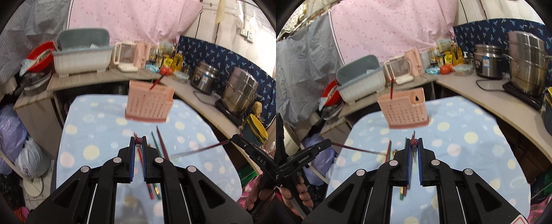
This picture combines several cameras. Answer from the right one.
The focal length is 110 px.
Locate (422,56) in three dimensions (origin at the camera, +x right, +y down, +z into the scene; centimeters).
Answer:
(8.6, -64.1, 103.2)

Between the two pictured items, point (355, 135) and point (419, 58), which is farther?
point (419, 58)

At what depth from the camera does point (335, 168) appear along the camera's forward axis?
31.6 centimetres

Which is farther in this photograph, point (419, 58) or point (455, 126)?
point (419, 58)

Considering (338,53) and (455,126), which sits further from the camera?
(338,53)

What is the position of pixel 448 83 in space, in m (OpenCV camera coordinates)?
(0.232, -0.228, 0.694)

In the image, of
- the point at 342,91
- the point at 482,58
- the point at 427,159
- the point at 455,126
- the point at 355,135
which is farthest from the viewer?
the point at 342,91

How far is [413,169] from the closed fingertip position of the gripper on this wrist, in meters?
0.20

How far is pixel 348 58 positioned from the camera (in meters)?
0.74

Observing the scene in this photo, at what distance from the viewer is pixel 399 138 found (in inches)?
16.47

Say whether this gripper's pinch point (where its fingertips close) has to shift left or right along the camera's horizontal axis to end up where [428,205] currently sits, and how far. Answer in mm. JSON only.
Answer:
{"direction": "right", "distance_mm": 32}

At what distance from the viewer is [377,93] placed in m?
0.78

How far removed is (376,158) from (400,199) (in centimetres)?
18.0

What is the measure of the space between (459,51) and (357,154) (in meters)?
1.07

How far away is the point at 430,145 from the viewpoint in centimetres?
35.4

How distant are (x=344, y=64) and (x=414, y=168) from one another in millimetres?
1039

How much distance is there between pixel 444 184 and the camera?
0.05 meters

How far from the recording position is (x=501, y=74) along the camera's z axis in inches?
22.04

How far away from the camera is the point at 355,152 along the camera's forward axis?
397mm

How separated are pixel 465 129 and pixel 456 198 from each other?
0.37 metres

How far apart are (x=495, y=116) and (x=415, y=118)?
36.8 centimetres

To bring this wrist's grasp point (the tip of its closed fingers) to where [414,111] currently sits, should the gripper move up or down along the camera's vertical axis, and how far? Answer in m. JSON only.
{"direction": "up", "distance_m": 0.054}

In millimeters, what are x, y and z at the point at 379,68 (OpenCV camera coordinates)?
(-256, -348, 700)

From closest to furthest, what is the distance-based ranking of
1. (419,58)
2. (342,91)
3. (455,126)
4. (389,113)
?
1. (455,126)
2. (389,113)
3. (342,91)
4. (419,58)

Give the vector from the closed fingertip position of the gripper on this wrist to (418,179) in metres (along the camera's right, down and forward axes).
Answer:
(0.008, 0.140, 0.133)

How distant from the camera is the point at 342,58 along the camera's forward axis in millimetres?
723

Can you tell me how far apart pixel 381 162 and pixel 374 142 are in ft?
0.39
